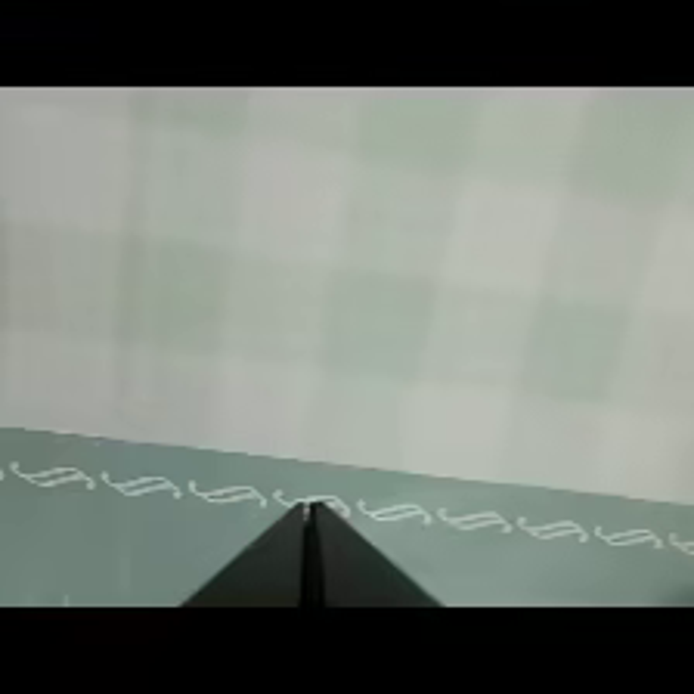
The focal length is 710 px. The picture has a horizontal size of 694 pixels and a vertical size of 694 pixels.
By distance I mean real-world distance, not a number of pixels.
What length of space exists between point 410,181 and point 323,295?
55mm

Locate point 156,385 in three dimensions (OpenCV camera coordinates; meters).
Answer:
(-0.060, 0.000, 0.293)

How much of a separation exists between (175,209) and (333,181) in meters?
0.061

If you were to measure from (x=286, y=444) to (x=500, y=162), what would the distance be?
0.142 meters

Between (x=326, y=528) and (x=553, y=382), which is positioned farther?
(x=553, y=382)

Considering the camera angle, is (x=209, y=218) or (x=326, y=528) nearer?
(x=326, y=528)

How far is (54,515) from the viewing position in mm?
307

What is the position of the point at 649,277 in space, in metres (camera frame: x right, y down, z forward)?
(0.142, -0.044, 0.290)

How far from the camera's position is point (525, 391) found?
0.998 feet

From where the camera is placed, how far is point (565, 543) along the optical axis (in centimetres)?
32.9

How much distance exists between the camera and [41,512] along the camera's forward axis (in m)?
0.307

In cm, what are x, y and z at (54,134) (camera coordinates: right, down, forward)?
(-8.9, -9.1, 25.7)

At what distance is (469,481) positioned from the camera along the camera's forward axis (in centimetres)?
31.7

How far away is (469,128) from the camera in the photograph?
26.6 centimetres

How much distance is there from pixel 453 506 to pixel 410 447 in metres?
0.036

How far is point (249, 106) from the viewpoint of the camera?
0.258m

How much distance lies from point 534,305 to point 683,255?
6.2 cm

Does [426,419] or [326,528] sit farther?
[426,419]

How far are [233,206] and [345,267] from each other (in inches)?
1.95

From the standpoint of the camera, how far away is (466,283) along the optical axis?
286 millimetres

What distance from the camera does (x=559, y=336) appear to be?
0.296 metres
